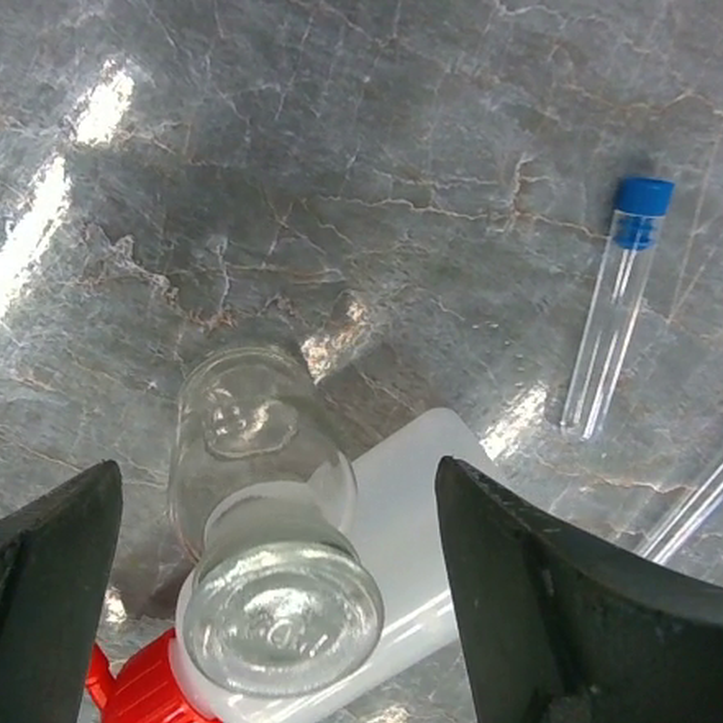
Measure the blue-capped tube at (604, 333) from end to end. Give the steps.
Real size ≈ 8.7 cm
Edges: (575, 437), (649, 178)
Apparent size = sqrt((649 - 575)^2 + (437 - 178)^2) = 269 px
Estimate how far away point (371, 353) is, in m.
0.197
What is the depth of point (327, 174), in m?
0.172
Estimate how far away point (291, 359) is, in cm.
19.4
